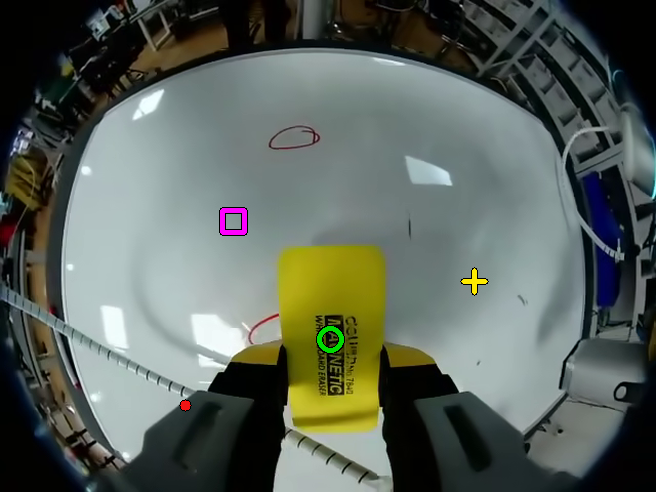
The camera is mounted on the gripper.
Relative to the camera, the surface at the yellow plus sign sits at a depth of 15.8 centimetres.
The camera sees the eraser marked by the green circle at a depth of 8.8 centimetres.
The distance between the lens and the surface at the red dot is 4.2 centimetres.
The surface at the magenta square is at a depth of 14.6 centimetres.
